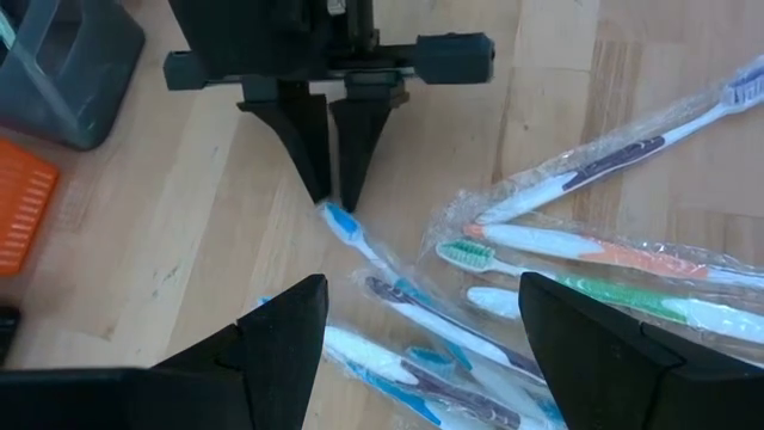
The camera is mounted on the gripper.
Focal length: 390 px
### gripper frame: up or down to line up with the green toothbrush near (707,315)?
down

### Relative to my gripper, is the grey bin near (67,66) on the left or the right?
left

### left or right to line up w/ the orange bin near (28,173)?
left

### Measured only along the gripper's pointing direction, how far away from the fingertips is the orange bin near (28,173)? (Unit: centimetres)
roughly 19 centimetres

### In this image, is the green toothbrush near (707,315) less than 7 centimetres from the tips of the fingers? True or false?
false

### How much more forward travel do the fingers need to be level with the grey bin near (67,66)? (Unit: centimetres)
roughly 19 centimetres

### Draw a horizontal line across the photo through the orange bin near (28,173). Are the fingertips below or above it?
below

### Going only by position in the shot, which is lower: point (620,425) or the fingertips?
point (620,425)

